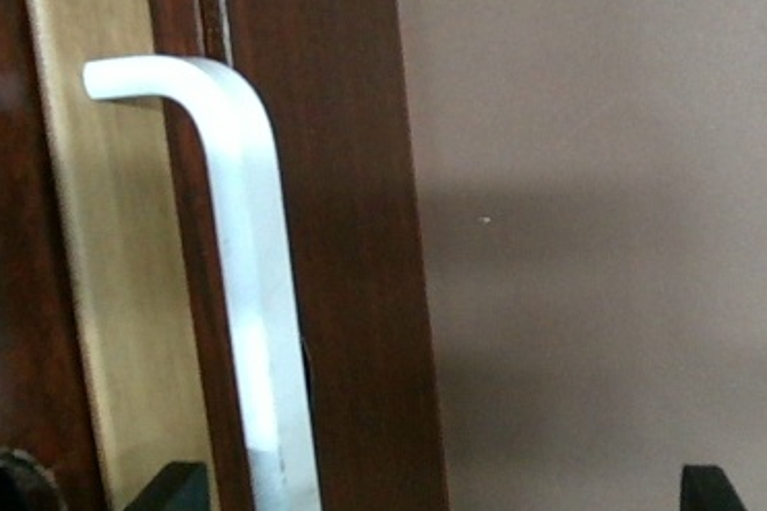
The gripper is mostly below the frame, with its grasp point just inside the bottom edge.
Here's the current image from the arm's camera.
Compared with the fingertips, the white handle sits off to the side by 38 mm left.
